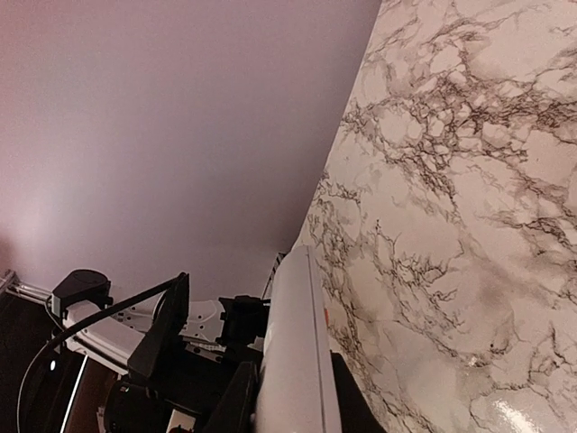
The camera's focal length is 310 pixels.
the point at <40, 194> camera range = 0.585 metres
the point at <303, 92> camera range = 0.633 metres
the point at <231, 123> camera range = 0.627 metres
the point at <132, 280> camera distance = 0.719 metres
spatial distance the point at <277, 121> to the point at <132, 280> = 0.525 metres
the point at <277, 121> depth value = 0.643 metres
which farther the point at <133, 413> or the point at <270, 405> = the point at <133, 413>
